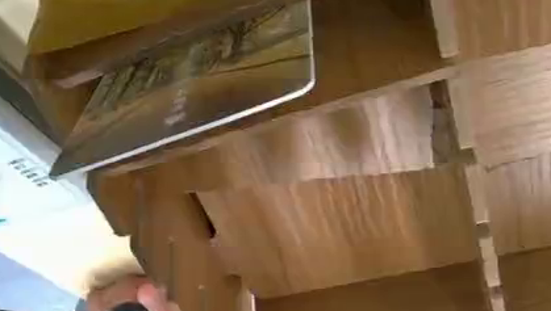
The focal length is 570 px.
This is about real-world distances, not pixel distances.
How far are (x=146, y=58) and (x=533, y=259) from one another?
0.167 m

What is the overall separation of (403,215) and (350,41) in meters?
0.092

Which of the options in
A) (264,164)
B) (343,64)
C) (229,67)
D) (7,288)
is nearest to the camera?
(229,67)

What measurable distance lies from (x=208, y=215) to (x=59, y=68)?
0.098 meters

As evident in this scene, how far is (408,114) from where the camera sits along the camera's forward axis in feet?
0.558

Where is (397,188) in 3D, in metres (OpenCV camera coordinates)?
(0.044, 0.012, 0.214)

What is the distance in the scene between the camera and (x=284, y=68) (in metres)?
0.104

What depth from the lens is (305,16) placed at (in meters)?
0.123

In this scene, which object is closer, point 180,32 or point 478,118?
point 180,32

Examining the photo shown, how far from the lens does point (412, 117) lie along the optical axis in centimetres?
17.1

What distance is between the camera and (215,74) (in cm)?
11.6

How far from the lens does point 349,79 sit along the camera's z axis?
0.473 feet

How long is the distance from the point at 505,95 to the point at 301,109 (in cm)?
6.7

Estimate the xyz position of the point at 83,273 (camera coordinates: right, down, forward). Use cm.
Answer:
(-14.5, 8.9, 41.2)

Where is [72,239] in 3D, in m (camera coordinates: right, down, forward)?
(-0.136, 0.056, 0.367)

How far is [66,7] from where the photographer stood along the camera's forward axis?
0.152 m

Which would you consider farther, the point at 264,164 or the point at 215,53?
the point at 264,164

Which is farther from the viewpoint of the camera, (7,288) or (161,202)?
(7,288)

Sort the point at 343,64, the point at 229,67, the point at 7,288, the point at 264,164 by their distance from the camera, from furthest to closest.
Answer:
the point at 7,288, the point at 264,164, the point at 343,64, the point at 229,67

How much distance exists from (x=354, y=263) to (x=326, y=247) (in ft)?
0.046

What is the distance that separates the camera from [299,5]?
5.06 inches

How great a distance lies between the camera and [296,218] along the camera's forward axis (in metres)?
0.224

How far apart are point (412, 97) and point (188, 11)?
0.222 ft
